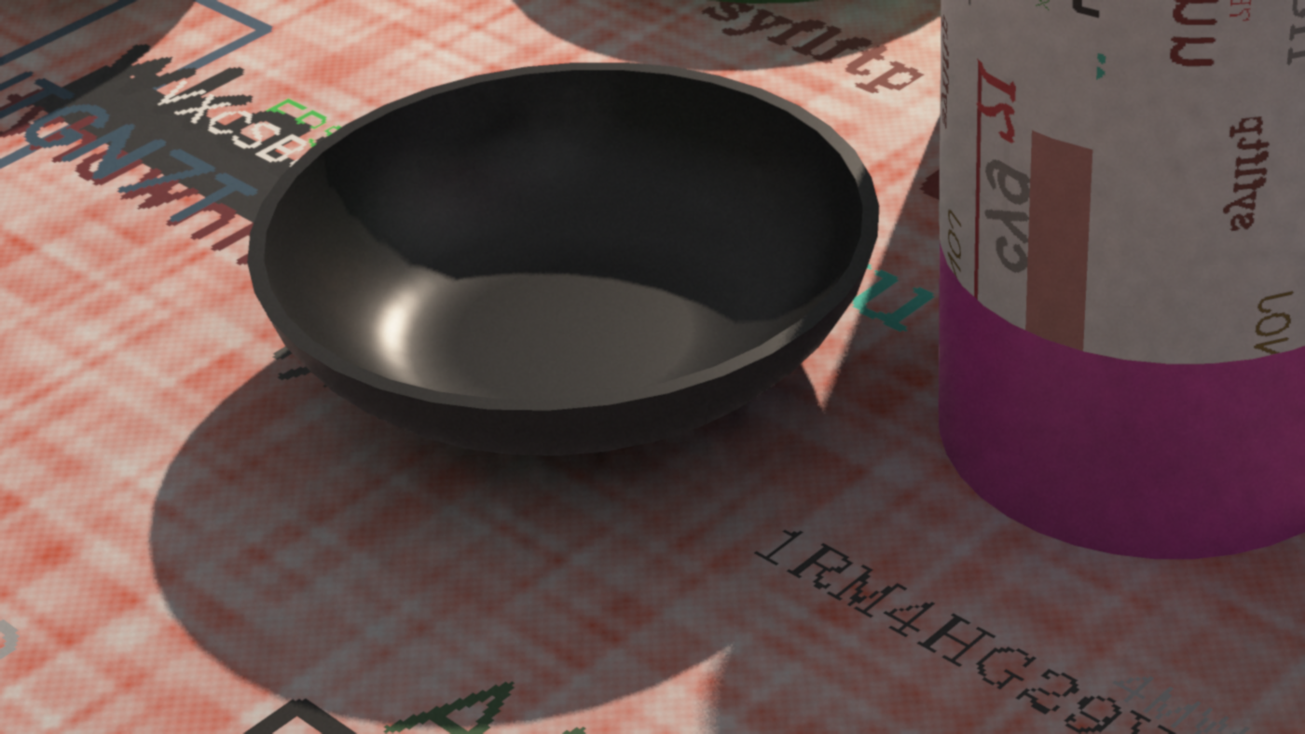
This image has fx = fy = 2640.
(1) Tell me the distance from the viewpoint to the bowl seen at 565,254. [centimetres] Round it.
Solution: 51
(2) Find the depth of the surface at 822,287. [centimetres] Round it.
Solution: 48
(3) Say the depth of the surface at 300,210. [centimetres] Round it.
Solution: 49
